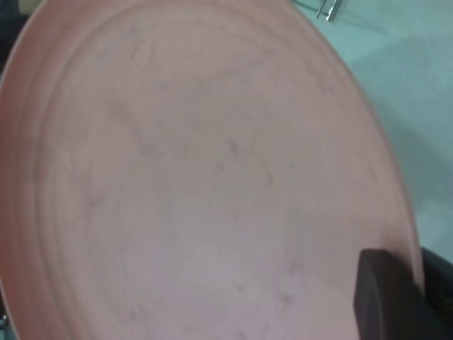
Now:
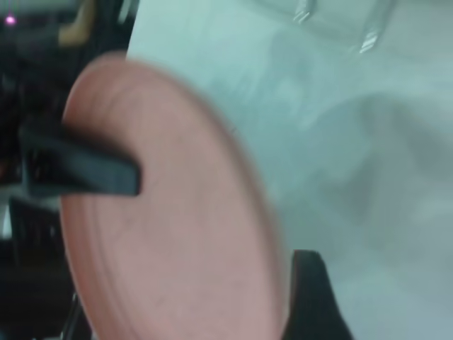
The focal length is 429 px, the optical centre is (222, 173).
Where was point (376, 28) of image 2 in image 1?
out of view
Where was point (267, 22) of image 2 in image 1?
out of view
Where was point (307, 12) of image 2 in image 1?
out of view
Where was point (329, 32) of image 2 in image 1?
out of view
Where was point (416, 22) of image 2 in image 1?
out of view
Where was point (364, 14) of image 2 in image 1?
out of view
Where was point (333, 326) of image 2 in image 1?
on the gripper
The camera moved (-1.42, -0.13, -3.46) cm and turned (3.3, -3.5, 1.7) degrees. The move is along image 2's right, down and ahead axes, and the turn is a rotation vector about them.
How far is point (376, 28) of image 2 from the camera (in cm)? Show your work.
In image 1: out of view, so can't triangulate
Estimated depth ≈ 31.2 cm
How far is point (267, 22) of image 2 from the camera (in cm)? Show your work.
In image 1: out of view, so can't triangulate
Estimated depth ≈ 41.8 cm
